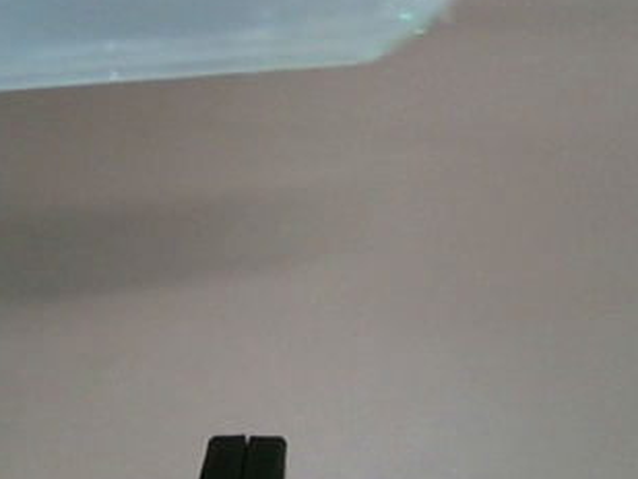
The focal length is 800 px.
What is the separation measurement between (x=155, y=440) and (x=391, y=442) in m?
0.10

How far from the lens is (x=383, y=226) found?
304 mm

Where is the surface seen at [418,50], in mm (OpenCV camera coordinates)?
(33, -64, 267)

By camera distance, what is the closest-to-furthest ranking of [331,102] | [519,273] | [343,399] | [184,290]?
[331,102] → [184,290] → [519,273] → [343,399]

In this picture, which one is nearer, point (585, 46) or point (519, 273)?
point (585, 46)

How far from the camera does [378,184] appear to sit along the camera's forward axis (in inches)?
11.54

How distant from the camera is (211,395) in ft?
1.10

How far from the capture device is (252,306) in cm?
31.3

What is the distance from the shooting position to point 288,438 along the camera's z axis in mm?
355

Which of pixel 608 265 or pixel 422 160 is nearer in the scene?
pixel 422 160

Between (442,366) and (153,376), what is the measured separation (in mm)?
122

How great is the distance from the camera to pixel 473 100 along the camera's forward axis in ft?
0.92

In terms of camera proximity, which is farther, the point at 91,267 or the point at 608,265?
the point at 608,265

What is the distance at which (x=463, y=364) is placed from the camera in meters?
0.35

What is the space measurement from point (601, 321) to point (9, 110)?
0.833 ft

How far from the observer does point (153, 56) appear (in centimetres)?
24.9

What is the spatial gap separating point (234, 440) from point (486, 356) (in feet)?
0.68

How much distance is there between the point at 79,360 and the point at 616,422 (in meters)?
0.25

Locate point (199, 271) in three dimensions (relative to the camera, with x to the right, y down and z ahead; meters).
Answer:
(-0.045, 0.012, 0.300)

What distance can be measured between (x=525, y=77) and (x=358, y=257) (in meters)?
0.09

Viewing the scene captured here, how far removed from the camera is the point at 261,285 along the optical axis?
1.012 ft

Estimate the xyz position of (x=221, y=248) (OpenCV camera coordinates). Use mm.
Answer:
(-36, 3, 296)

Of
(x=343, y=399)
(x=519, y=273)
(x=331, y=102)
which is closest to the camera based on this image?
(x=331, y=102)
